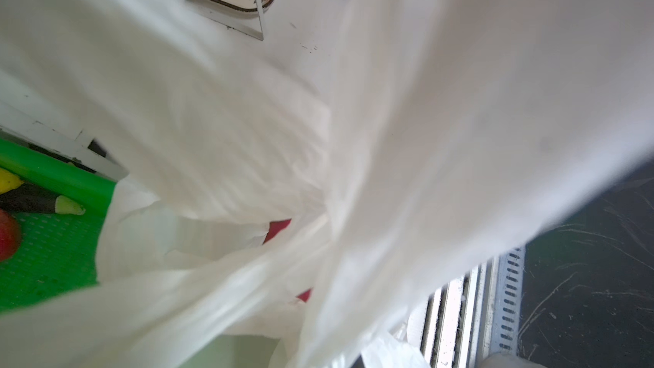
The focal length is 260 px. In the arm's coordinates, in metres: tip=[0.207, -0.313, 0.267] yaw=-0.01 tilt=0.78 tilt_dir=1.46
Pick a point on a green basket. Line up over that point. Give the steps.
Green basket: pixel (51, 268)
Where the gripper would land: (315, 306)
Offset right in the picture ≈ -0.316 m
Offset up in the picture ≈ 0.044 m
Picture right, in the arm's axes = (cos(yaw), sin(yaw)) = (cos(-0.01), sin(-0.01)) = (1.000, -0.010)
Picture up, in the arm's axes = (-sin(yaw), cos(yaw)) = (0.010, 1.000)
Move = offset right × picture right + offset up × picture up = -0.316 × (1.000, -0.010) + 0.044 × (0.010, 1.000) = (-0.316, 0.047) m
Target = tip + move = (0.207, -0.313) + (-0.316, 0.047) = (-0.109, -0.266) m
Distance to move = √((-0.316)² + 0.047²) = 0.319 m
Lined up before the move (within 0.02 m)? 0.319 ≥ 0.02, so no
